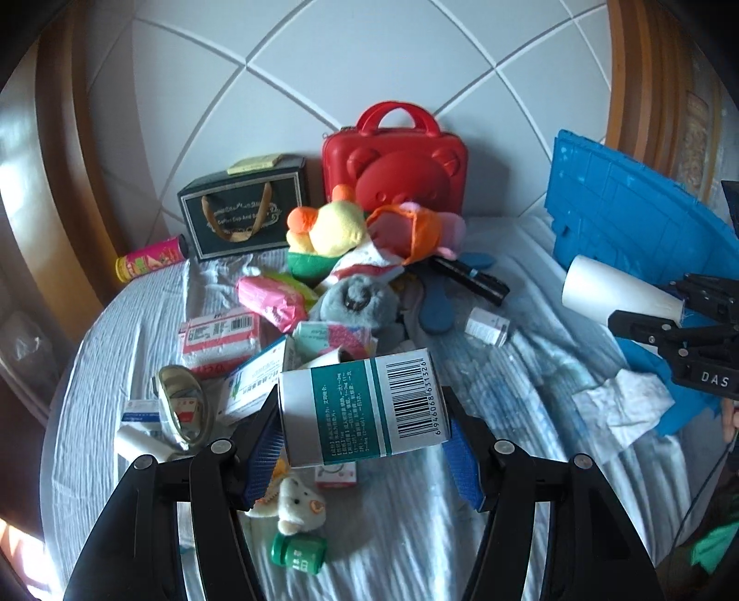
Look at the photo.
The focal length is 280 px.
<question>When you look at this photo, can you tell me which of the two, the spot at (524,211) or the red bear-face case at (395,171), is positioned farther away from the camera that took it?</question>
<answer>The spot at (524,211).</answer>
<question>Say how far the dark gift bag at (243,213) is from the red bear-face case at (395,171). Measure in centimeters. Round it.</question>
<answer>31cm.</answer>
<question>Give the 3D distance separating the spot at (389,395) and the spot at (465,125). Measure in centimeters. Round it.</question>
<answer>73cm.</answer>
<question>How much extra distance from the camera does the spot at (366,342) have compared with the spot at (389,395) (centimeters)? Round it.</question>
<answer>22cm.</answer>
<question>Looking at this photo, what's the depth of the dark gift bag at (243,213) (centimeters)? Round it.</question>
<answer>52cm.</answer>
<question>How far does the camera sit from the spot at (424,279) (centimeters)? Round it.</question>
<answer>49cm.</answer>
